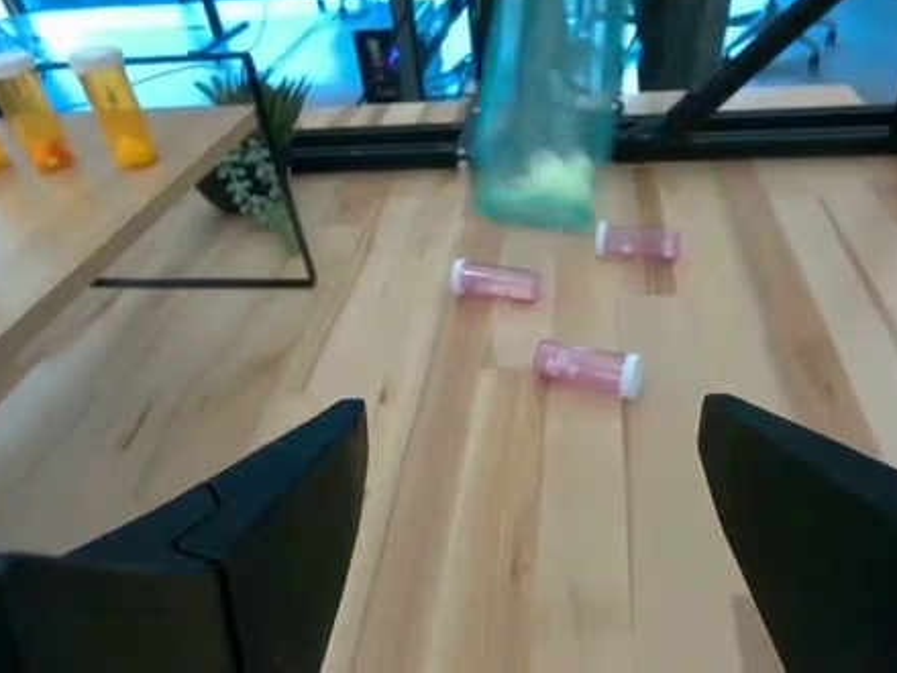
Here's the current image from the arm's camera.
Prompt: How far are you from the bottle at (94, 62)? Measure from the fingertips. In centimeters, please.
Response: 33.6

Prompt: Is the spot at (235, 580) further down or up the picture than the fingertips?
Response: down

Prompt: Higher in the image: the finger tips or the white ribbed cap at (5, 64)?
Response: the white ribbed cap at (5, 64)

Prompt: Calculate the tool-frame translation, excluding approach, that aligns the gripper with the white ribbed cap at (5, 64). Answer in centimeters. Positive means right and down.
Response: [-25.5, -6.1]

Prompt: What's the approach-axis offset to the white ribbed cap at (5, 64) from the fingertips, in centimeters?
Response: 26.8

